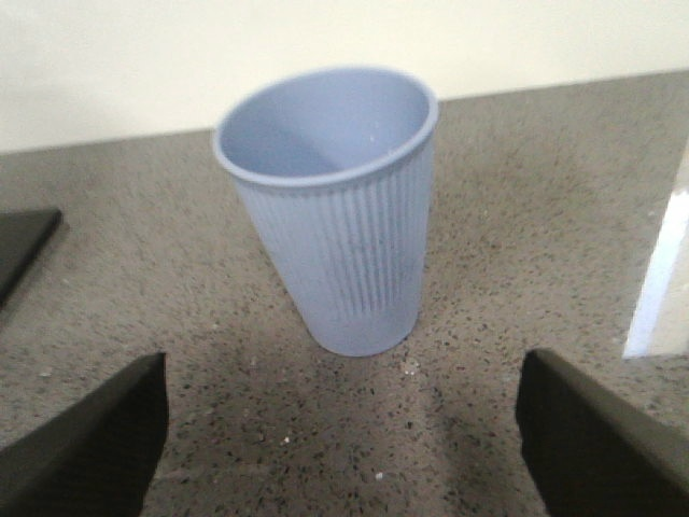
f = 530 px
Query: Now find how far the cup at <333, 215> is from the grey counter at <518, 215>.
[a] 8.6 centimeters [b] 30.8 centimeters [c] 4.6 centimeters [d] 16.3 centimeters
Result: [d]
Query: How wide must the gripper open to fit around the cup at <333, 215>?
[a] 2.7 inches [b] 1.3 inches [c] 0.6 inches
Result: [a]
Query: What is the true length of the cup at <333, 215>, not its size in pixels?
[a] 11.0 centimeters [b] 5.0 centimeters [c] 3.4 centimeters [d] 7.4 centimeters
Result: [a]
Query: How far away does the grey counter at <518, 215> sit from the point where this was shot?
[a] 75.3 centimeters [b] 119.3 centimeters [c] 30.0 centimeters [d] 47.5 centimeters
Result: [c]
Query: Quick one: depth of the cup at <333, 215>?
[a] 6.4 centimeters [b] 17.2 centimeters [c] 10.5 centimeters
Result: [b]
